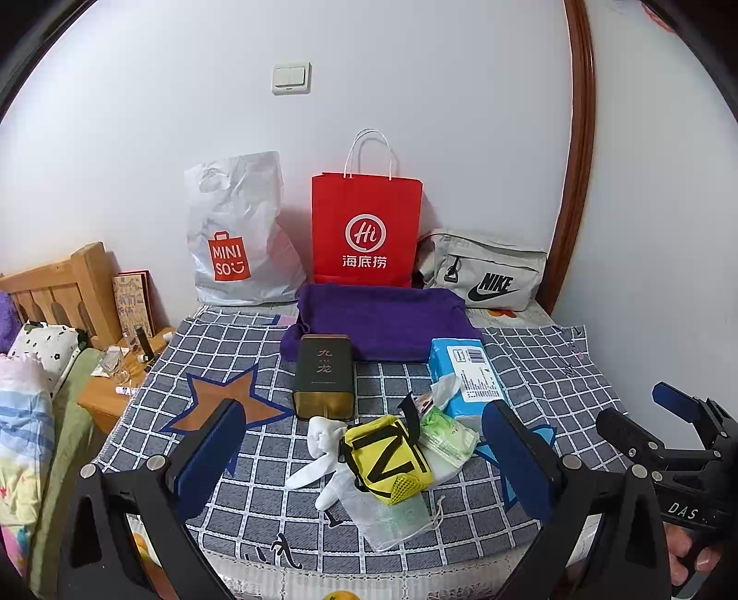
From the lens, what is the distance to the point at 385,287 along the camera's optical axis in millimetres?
628

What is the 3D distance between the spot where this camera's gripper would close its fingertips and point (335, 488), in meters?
0.210

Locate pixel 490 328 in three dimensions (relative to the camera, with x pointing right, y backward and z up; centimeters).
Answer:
(27.9, -58.6, -1.8)

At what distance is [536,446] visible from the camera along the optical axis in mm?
71

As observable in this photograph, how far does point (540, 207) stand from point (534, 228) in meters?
0.069

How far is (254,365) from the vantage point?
0.446 m

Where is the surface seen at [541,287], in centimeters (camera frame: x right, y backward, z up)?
(58.5, -80.2, 11.1)

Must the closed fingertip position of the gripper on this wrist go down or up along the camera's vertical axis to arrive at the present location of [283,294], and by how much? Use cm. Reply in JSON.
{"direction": "up", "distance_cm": 9.2}

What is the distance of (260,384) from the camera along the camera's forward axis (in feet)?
1.328

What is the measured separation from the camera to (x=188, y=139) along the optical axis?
0.506 meters

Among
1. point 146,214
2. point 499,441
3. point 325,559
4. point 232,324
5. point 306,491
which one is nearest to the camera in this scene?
point 499,441

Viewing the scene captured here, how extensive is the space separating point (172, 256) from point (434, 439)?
80.8 centimetres

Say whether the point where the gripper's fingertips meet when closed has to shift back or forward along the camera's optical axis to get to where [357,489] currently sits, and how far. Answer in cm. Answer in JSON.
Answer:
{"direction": "forward", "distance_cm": 14.0}

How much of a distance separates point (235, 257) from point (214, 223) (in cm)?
8.1

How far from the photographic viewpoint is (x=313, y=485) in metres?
0.284

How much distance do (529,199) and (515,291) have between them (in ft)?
0.947

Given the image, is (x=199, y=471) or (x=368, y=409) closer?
(x=199, y=471)

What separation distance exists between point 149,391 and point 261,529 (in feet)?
0.936

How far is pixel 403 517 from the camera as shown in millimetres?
253

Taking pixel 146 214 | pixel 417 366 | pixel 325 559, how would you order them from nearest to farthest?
pixel 325 559 → pixel 417 366 → pixel 146 214

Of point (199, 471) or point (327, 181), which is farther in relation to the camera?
point (327, 181)

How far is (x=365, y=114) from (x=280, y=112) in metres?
0.201

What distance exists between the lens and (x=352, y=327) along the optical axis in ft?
1.815

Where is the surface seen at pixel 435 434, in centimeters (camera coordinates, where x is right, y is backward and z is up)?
(7.9, -29.5, -12.8)

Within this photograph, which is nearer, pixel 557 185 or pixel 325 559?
pixel 325 559

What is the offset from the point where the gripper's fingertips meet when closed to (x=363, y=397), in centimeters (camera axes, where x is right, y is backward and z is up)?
(-0.2, -28.3, -7.9)

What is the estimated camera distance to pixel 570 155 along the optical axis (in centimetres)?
56.3
